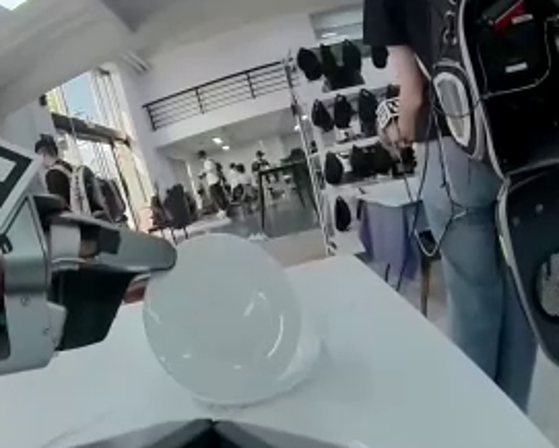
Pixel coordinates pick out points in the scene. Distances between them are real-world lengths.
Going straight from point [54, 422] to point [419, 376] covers 371 millimeters.
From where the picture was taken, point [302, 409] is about 229 millimeters away.
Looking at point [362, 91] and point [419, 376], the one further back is point [362, 91].
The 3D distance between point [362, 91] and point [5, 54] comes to 3339 millimeters.
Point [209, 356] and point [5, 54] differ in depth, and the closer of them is point [209, 356].
